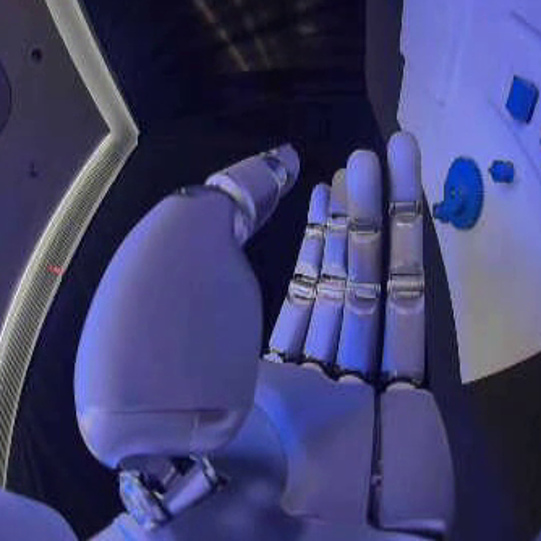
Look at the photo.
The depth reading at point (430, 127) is 23 cm.
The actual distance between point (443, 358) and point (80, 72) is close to 193 cm.
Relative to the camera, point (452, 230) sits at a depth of 20 cm.
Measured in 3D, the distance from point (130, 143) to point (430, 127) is 182 cm.
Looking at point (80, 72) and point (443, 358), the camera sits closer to point (443, 358).
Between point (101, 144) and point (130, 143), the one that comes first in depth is point (101, 144).
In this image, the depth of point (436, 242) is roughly 25 cm.
